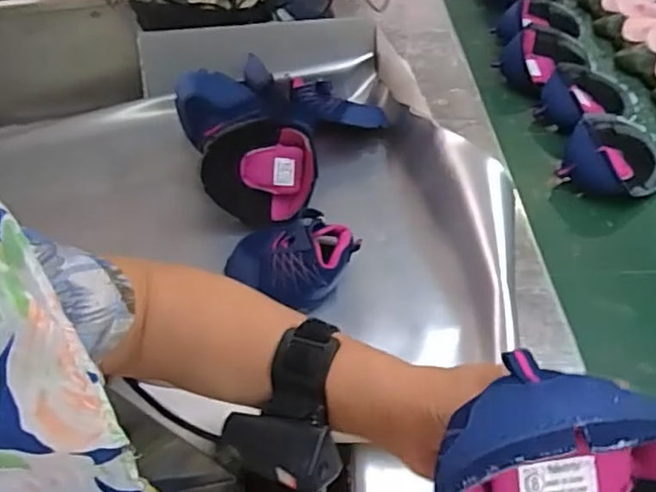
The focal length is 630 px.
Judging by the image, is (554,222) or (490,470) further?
(554,222)

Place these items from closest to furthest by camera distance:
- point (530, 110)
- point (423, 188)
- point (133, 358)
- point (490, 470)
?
point (490, 470) → point (133, 358) → point (423, 188) → point (530, 110)

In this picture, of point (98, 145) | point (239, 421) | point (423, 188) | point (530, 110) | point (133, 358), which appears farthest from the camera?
point (530, 110)

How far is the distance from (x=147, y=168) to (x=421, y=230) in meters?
0.389

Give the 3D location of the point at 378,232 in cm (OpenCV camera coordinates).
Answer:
(6.7, -1.8, 81.7)

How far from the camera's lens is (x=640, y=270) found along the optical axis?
2.528 feet

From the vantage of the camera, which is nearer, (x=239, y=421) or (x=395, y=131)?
(x=239, y=421)

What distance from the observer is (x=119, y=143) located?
3.045 ft

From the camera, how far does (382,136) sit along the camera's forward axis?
38.18 inches

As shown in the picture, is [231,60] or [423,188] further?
[231,60]

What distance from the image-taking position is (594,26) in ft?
4.157

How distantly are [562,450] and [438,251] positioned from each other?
0.510 m

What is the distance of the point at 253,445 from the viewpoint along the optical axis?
0.372 metres

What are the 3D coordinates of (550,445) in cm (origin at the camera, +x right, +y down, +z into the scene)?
(9.2, 8.2, 25.7)

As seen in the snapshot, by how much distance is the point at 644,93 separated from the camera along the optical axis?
1087 millimetres

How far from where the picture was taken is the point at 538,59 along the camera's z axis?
1.128m

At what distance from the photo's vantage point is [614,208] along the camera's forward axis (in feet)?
2.821

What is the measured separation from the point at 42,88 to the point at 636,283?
93.9cm

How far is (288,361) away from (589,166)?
672 mm

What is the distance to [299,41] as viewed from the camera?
1.005 metres

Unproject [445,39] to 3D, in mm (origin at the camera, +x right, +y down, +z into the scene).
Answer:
(225, -394, 1193)

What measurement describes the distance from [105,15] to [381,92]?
441mm

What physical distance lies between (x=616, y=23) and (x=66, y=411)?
1285 mm
